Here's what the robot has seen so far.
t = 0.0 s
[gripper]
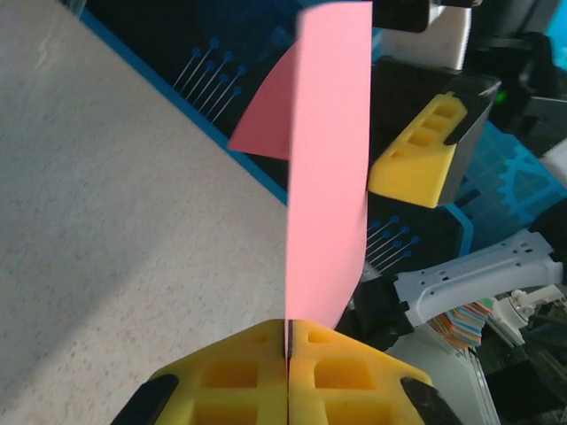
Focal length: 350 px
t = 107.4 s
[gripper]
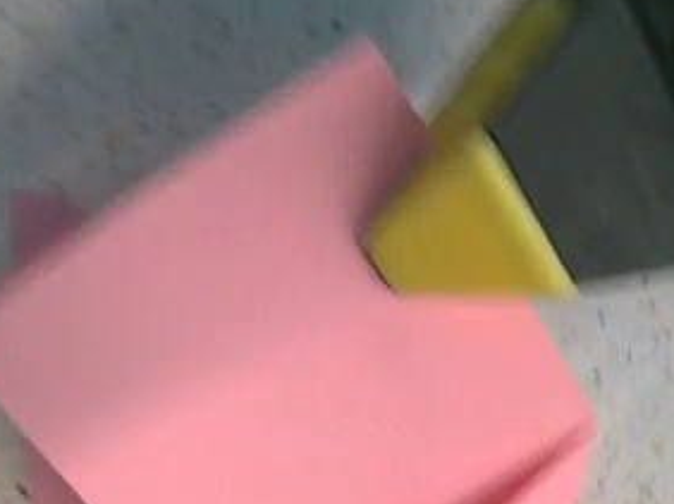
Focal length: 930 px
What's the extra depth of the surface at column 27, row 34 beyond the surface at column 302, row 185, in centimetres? 6.5
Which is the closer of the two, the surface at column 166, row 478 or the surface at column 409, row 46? surface at column 166, row 478
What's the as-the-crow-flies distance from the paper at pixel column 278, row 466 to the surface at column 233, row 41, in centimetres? 14.7
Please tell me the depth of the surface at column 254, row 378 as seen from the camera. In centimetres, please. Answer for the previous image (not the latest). 7.1
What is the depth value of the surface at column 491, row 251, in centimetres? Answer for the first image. 45.5
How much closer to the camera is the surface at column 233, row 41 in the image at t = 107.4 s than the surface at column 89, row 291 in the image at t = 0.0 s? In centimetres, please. 6.9
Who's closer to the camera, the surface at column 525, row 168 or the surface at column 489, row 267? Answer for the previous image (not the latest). surface at column 489, row 267
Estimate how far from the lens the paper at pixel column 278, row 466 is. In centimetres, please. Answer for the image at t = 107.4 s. 18.2
